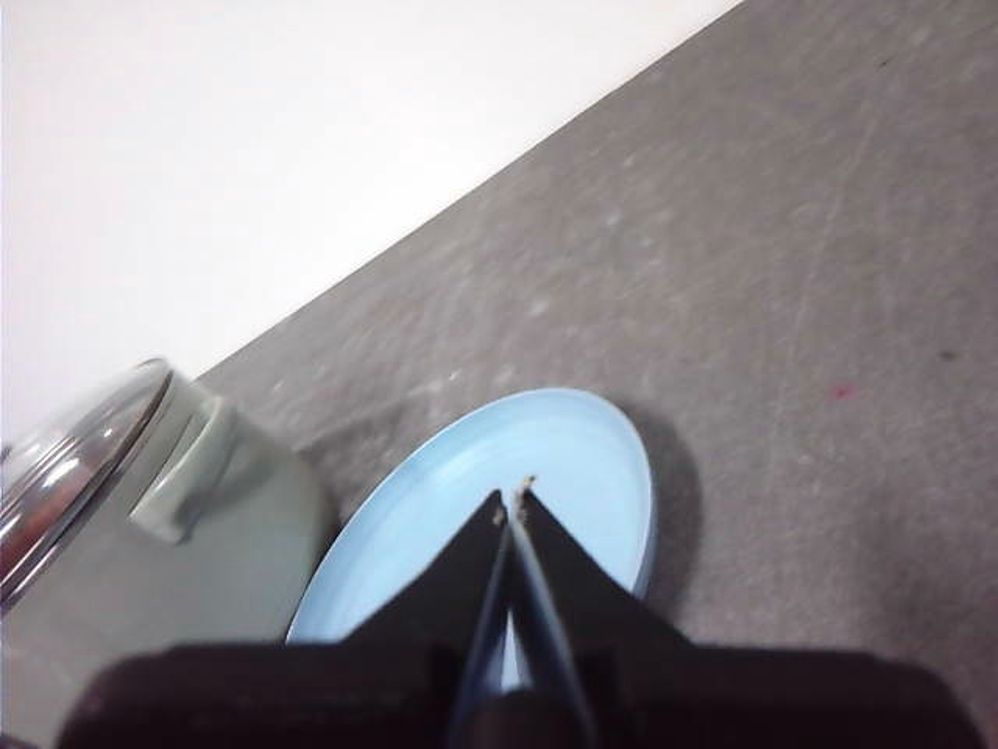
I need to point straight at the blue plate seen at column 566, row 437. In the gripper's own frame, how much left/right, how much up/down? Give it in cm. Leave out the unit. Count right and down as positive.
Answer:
[2.8, 8.1]
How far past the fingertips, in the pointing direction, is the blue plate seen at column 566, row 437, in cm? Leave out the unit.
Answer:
19.3
